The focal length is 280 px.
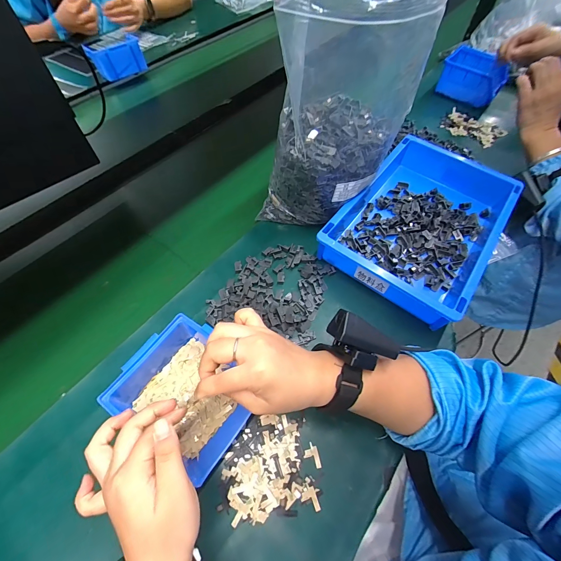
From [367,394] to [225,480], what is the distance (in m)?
0.181

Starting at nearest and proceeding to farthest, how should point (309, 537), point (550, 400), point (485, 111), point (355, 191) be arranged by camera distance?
point (550, 400) < point (309, 537) < point (355, 191) < point (485, 111)

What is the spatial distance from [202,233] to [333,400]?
0.347 metres

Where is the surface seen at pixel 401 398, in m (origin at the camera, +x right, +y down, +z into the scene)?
(0.123, 0.120, 0.288)

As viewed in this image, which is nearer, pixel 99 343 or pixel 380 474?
pixel 380 474

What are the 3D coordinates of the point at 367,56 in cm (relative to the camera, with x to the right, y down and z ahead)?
(12.2, -31.4, 39.6)

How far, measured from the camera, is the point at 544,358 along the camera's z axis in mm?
1191

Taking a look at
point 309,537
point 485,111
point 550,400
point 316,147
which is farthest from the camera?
point 485,111

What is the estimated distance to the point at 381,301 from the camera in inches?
16.77

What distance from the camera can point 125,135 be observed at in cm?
82.4

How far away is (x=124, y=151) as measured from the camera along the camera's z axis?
0.843 meters

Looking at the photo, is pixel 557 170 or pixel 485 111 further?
pixel 485 111

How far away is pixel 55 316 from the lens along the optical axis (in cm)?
40.7

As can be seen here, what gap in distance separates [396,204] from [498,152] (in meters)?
0.339

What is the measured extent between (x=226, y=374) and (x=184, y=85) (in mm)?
901

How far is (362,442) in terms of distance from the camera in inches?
13.19

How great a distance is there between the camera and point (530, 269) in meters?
0.593

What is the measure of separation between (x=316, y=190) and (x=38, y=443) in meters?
0.458

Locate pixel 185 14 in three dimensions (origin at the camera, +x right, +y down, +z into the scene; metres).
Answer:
(-0.361, -1.012, 1.079)

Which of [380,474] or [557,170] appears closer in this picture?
[380,474]

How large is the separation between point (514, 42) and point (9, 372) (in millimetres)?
1037

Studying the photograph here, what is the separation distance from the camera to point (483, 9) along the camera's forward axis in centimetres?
78.3

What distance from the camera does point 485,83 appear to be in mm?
673
